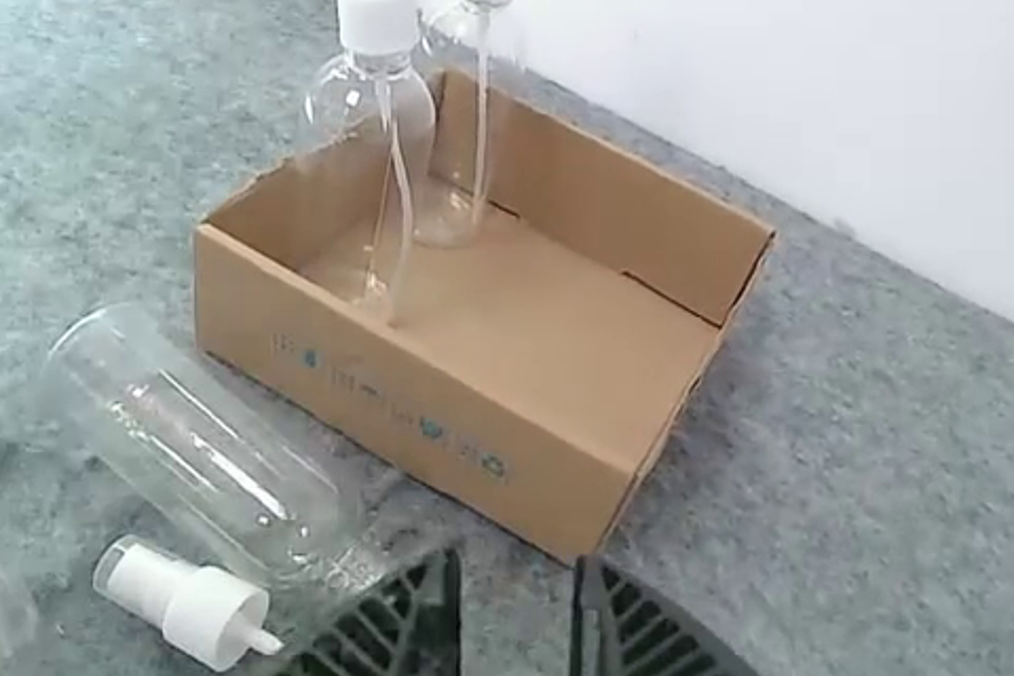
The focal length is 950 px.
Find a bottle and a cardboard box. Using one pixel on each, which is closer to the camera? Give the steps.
Bottle: pixel (370, 100), depth ≈ 29.4 cm
Cardboard box: pixel (529, 379), depth ≈ 36.5 cm
Comparison: 29.4 < 36.5
Closer: bottle
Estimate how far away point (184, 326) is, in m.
0.338
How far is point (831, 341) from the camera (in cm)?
44.0
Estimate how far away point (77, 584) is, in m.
0.263
